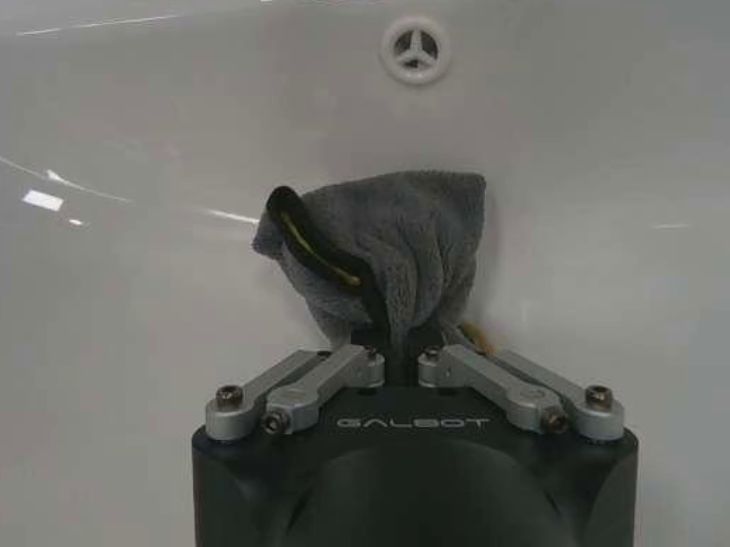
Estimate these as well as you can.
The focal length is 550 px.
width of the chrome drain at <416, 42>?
2.8 cm
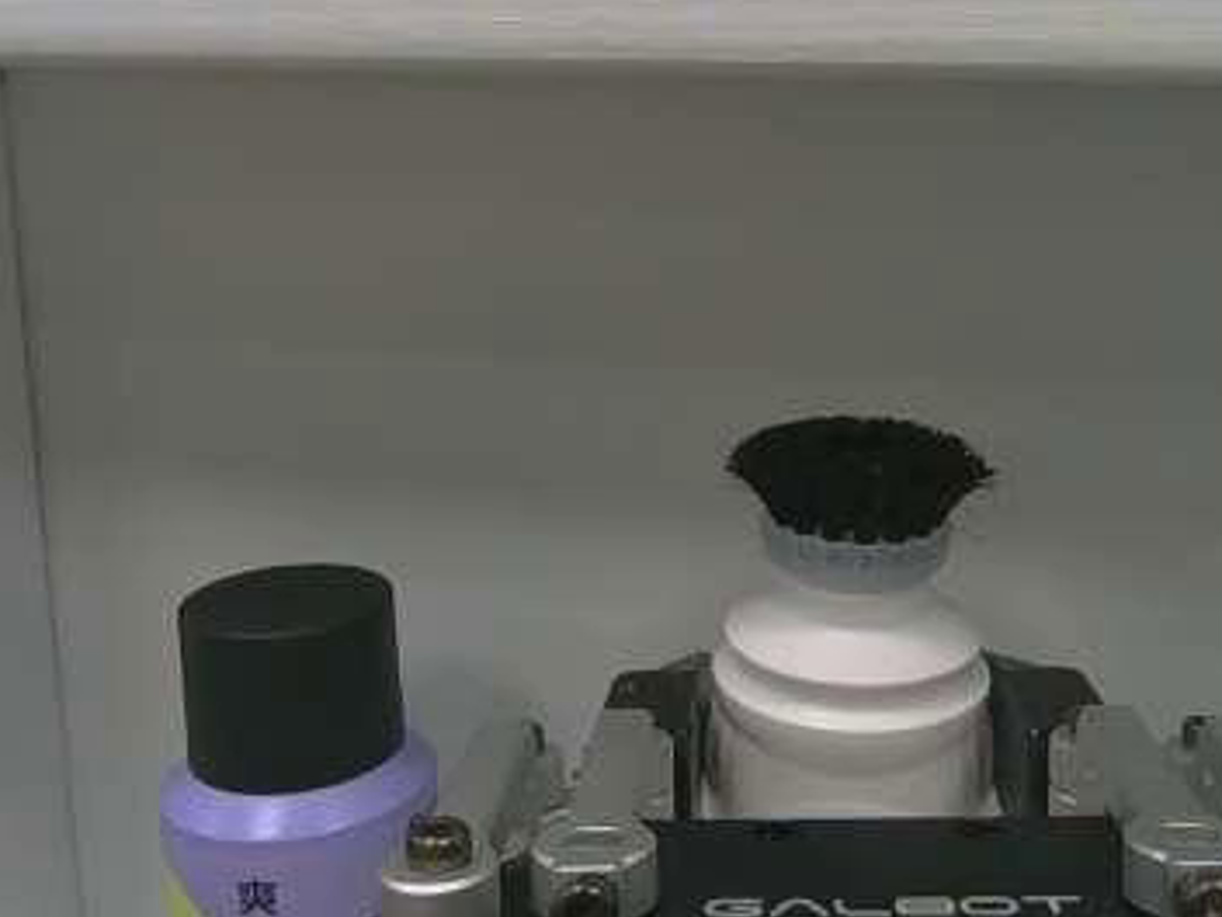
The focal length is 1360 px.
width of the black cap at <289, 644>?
3.2 cm
